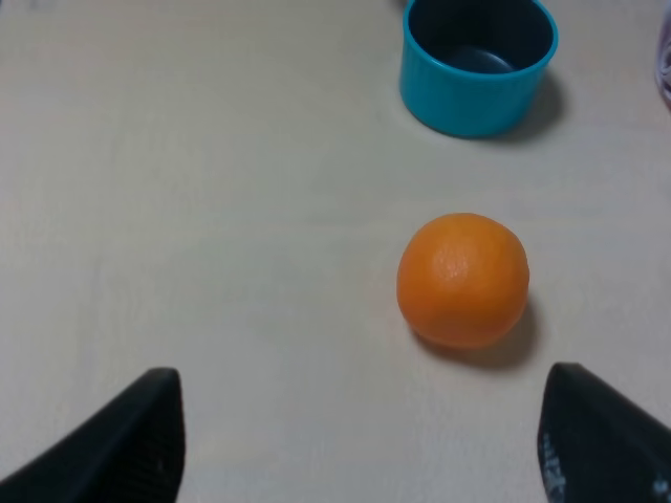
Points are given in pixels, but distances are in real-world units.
The Euclidean distance from the spot at pixel (26, 35) to the spot at pixel (90, 234) measures 22.3 cm.
distance from the spot at pixel (284, 346) to the spot at pixel (28, 25) is roughly 37.3 cm
Between the spot at pixel (284, 346) and the spot at pixel (28, 25), the one closer to the camera is the spot at pixel (284, 346).
The segment joining the spot at pixel (334, 123) and the spot at pixel (666, 191) has a length of 24.7 cm.
Measured from the camera, the spot at pixel (666, 191) sits behind the spot at pixel (305, 487) by 12.5 cm.
Relative to the camera, the spot at pixel (90, 234) sits at a depth of 42.9 cm.
The spot at pixel (334, 123) sits 49.2 cm from the camera.
